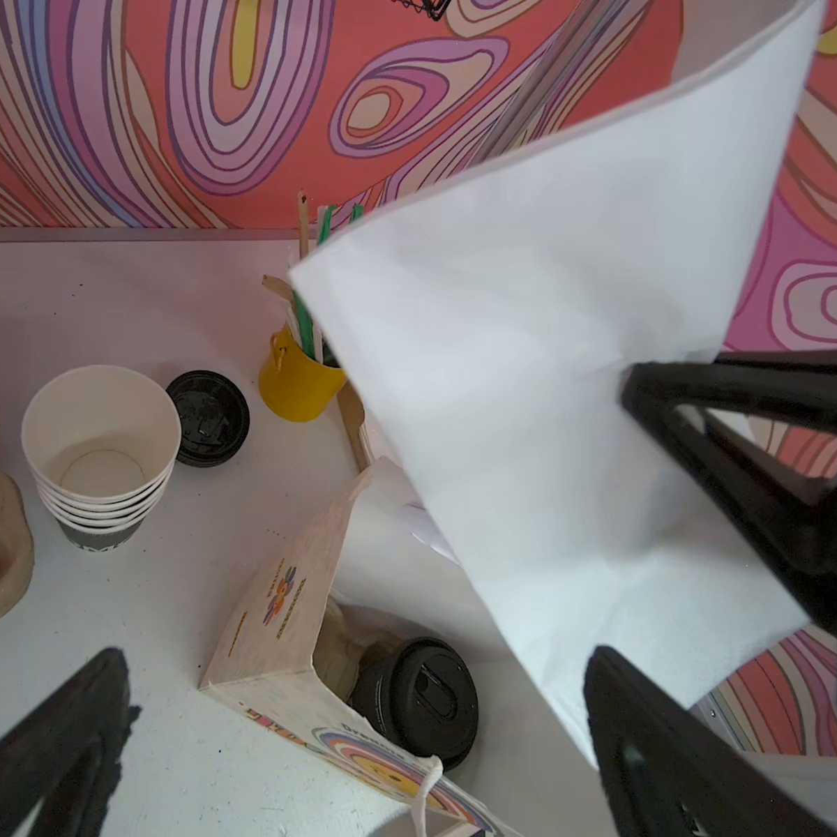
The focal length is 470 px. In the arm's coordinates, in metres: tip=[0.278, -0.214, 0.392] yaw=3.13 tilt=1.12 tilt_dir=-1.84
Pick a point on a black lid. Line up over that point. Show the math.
Black lid: pixel (210, 405)
Going straight down, the gripper lands at: (134, 730)
Offset right in the picture ≈ 0.005 m
Offset up in the picture ≈ 0.275 m
Picture right, in the arm's axes = (cos(yaw), sin(yaw)) = (cos(3.13), sin(3.13)) = (-1.000, 0.012)
Picture up, in the arm's axes = (-sin(yaw), cos(yaw)) = (-0.012, -1.000)
Move = offset right · picture right + offset up · picture up = 0.005 · (-1.000, 0.012) + 0.275 · (-0.012, -1.000) = (-0.008, -0.275) m
Target = tip + move = (0.278, -0.214) + (-0.008, -0.275) = (0.270, -0.489) m
Length of the move = √((-0.008)² + (-0.275)²) = 0.275 m
Lined up already (within 0.02 m)? 0.275 ≥ 0.02, so no
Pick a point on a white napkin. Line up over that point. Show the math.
White napkin: pixel (489, 300)
Going straight down, the gripper lands at: (134, 730)
Offset right in the picture ≈ 0.016 m
Offset up in the picture ≈ 0.073 m
Picture right, in the arm's axes = (cos(yaw), sin(yaw)) = (cos(3.13), sin(3.13)) = (-1.000, 0.012)
Picture up, in the arm's axes = (-sin(yaw), cos(yaw)) = (-0.012, -1.000)
Move = offset right · picture right + offset up · picture up = 0.016 · (-1.000, 0.012) + 0.073 · (-0.012, -1.000) = (-0.017, -0.073) m
Target = tip + move = (0.278, -0.214) + (-0.017, -0.073) = (0.261, -0.287) m
Length of the move = √((-0.017)² + (-0.073)²) = 0.075 m
Lined up already (within 0.02 m)? 0.075 ≥ 0.02, so no
